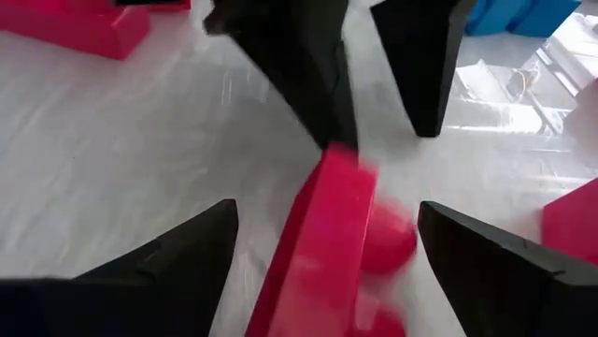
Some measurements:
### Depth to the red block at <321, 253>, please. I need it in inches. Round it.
3

